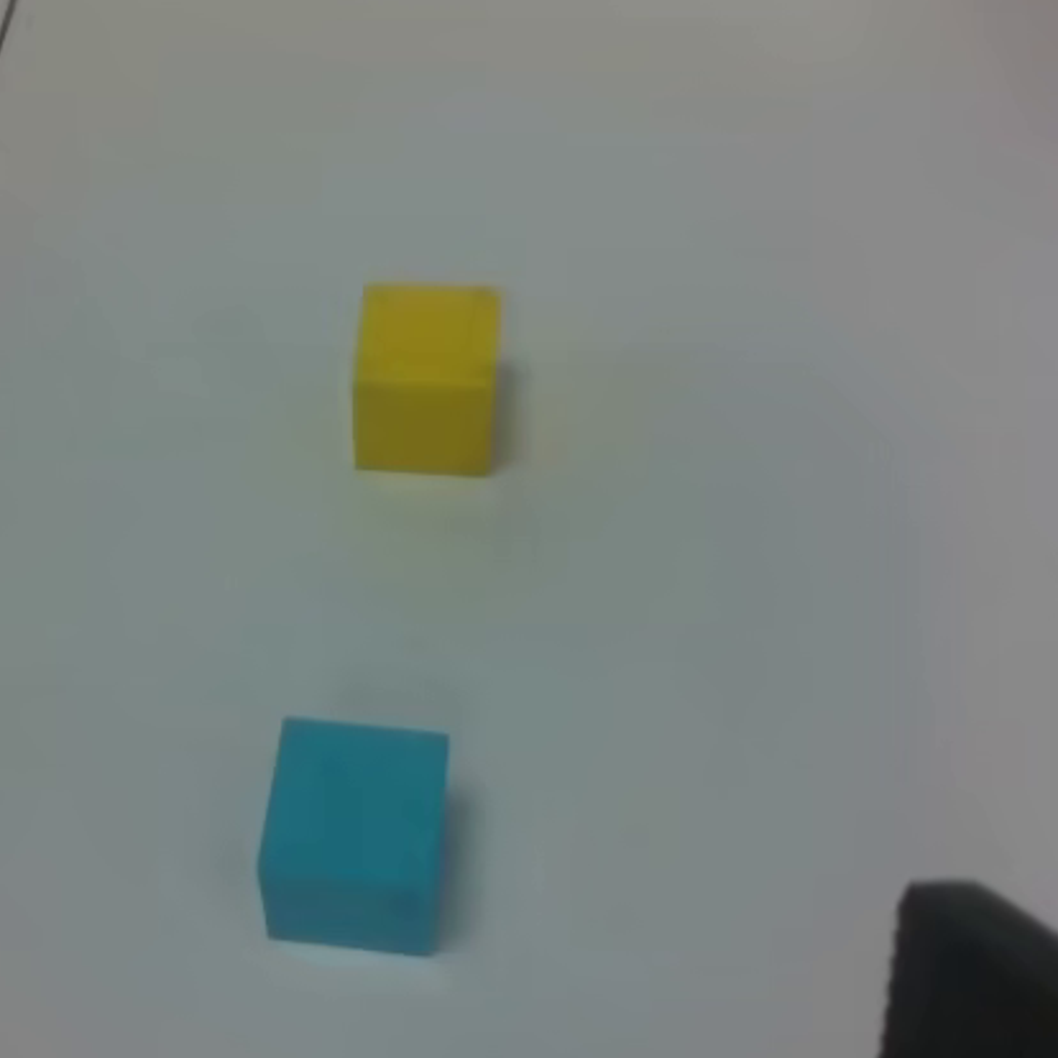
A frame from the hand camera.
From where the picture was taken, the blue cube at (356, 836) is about 34.1 cm away.
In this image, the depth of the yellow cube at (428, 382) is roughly 42.8 cm.
